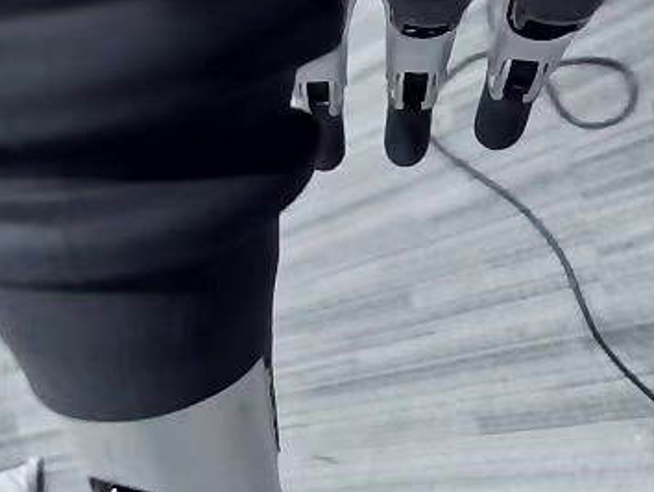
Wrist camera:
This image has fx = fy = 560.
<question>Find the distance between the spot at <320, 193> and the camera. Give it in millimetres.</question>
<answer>Looks like 871 millimetres.</answer>
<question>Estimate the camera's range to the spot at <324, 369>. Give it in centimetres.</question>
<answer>It's 78.3 centimetres away.</answer>
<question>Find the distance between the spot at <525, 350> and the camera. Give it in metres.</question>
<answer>The spot at <525, 350> sits about 0.652 metres away.</answer>
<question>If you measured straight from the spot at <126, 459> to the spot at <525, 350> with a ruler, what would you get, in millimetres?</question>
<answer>About 651 millimetres, straight-line.</answer>
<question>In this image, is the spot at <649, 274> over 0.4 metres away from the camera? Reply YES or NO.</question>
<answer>YES</answer>
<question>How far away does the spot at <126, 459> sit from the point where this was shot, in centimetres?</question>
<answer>It's about 6.2 centimetres away.</answer>
